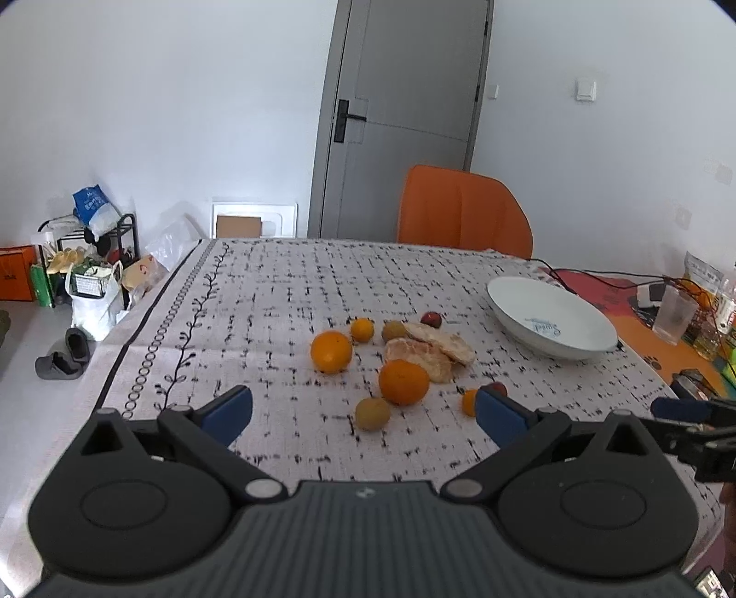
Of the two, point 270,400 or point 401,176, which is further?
point 401,176

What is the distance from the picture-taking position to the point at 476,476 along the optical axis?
0.207 ft

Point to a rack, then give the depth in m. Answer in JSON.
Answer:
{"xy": [88, 258], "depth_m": 1.358}

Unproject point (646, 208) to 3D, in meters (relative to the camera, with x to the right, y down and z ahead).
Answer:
(0.885, -0.311, 0.768)

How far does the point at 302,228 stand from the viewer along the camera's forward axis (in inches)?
72.07

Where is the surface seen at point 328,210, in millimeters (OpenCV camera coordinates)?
(-199, -529, 1809)

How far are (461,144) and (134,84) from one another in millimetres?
1876

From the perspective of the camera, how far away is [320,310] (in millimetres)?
394

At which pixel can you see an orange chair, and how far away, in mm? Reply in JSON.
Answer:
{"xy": [462, 212], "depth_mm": 980}

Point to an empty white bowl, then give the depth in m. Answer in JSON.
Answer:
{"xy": [552, 318], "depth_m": 0.464}

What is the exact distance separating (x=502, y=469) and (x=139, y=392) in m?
0.28

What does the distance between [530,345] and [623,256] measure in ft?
2.80

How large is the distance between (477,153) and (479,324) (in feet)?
5.46

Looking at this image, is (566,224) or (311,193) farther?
(311,193)

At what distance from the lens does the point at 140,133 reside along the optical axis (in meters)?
1.35

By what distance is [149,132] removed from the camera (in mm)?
1365

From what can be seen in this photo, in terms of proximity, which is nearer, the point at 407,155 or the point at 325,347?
the point at 325,347

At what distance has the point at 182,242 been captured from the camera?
4.882ft

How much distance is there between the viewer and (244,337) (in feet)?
1.09

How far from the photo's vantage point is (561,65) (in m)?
0.99

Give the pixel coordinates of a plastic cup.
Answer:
(674, 315)
